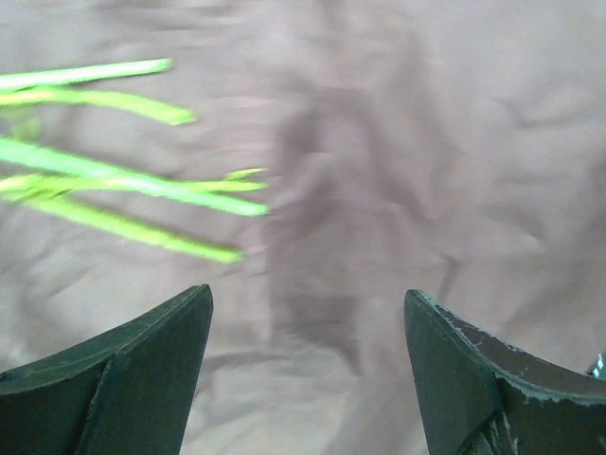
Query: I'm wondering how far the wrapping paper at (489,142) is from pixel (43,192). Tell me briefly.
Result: Just about 20.3 cm.
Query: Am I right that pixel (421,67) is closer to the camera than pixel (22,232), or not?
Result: yes
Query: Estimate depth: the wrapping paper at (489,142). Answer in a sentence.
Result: The depth is 17.9 cm.
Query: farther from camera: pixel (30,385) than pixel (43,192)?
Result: no
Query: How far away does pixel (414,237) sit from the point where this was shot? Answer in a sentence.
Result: It's 19.1 cm away.
